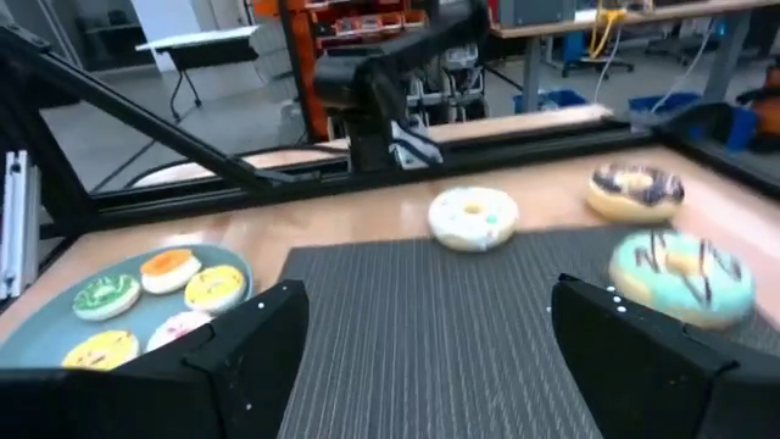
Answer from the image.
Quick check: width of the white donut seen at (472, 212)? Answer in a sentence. My estimate is 7.9 centimetres.
